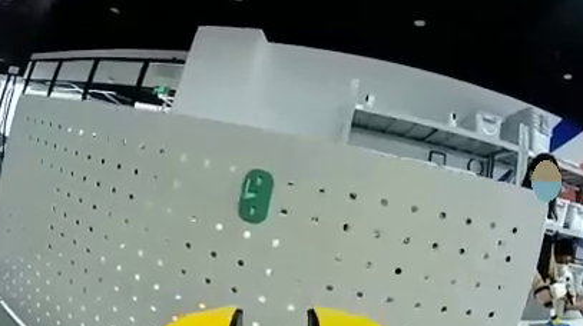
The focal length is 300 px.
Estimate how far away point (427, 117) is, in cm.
254.6
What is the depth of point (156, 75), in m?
3.843
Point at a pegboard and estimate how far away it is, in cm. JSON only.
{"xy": [109, 246], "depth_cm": 28.3}
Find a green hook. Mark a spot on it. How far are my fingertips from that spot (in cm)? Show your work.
Where the fingertips would meet: pixel (292, 289), depth ~ 12.8 cm
Green hook: pixel (255, 196), depth ~ 25.2 cm
Ahead = object depth - fingertip depth = 25.2 - 12.8 = 12.4 cm
Right of the fingertips ~ -2.1 cm
Down from the fingertips ~ -3.0 cm
Straight-line distance = sqrt(ahead**2 + right**2 + down**2) = sqrt(12.4**2 + (-2.1)**2 + (-3.0)**2) = 12.9 cm
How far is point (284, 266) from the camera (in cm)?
24.0
